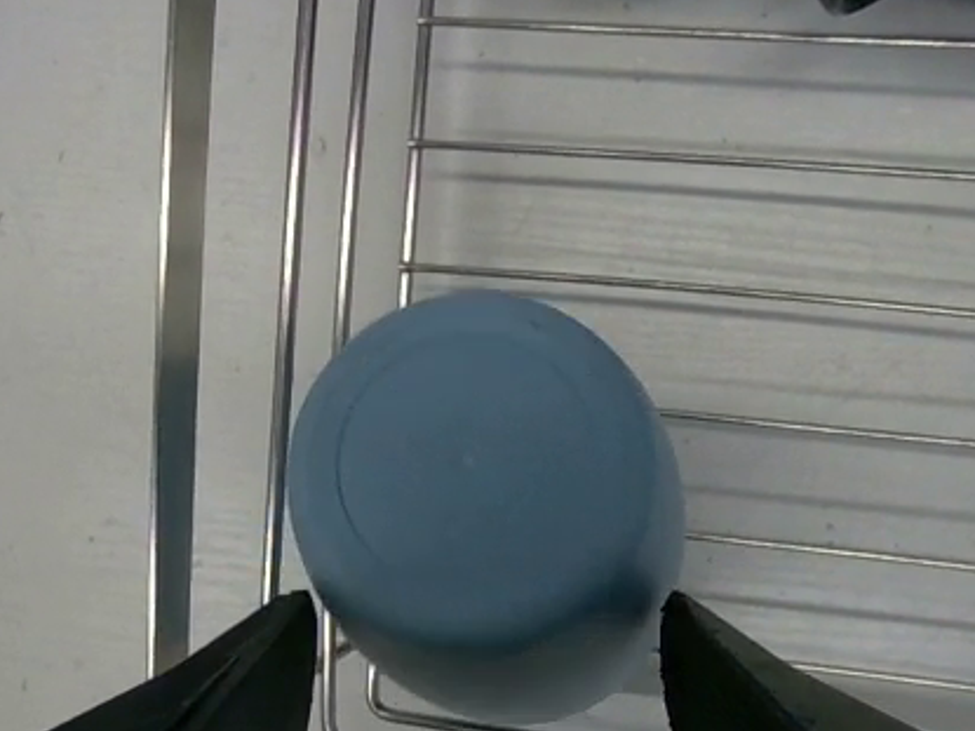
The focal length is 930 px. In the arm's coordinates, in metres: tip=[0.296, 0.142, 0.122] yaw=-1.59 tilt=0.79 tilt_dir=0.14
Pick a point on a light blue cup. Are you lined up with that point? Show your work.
Light blue cup: pixel (485, 480)
Where the gripper would land if lowered vertically: (482, 593)
Error right in the image ≈ 0.003 m
Error up in the image ≈ 0.019 m
Image right, in the arm's axes = (cos(yaw), sin(yaw)) = (cos(-1.59), sin(-1.59)) = (-0.019, -1.000)
Image up, in the arm's axes = (-sin(yaw), cos(yaw)) = (1.000, -0.019)
Move = error right × image right + error up × image up = 0.003 × (-0.019, -1.000) + 0.019 × (1.000, -0.019) = (0.019, -0.003) m
Target = tip + move = (0.296, 0.142) + (0.019, -0.003) = (0.315, 0.139) m
Length of the move = √(0.019² + (-0.003)²) = 0.019 m
Lined up (within 0.02 m)? 0.019 < 0.02, so yes
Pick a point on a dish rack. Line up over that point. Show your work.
Dish rack: pixel (898, 257)
Where the gripper would land if lowered vertically: (482, 593)
Error right in the image ≈ 0.090 m
Error up in the image ≈ 0.067 m
Image right, in the arm's axes = (cos(yaw), sin(yaw)) = (cos(-1.59), sin(-1.59)) = (-0.019, -1.000)
Image up, in the arm's axes = (-sin(yaw), cos(yaw)) = (1.000, -0.019)
Move = error right × image right + error up × image up = 0.090 × (-0.019, -1.000) + 0.067 × (1.000, -0.019) = (0.065, -0.091) m
Target = tip + move = (0.296, 0.142) + (0.065, -0.091) = (0.361, 0.051) m
Length of the move = √(0.065² + (-0.091)²) = 0.112 m
Already lined up (within 0.02 m)? 0.112 ≥ 0.02, so no
